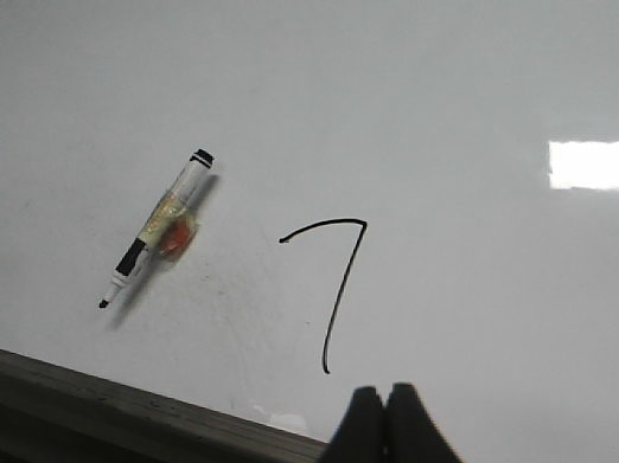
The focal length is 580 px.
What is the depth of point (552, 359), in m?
0.316
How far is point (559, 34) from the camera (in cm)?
37.9
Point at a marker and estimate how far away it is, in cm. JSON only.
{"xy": [172, 206], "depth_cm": 42.9}
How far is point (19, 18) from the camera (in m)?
0.621
